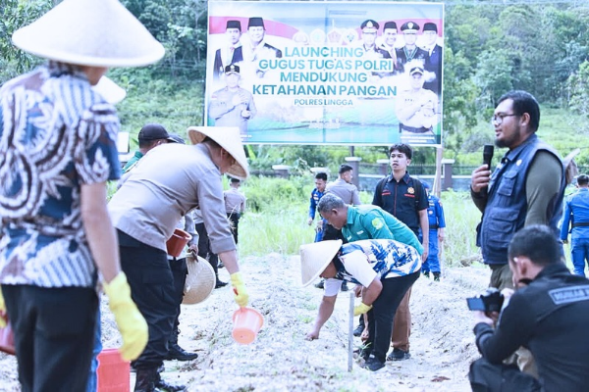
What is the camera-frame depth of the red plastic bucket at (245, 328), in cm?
492.6
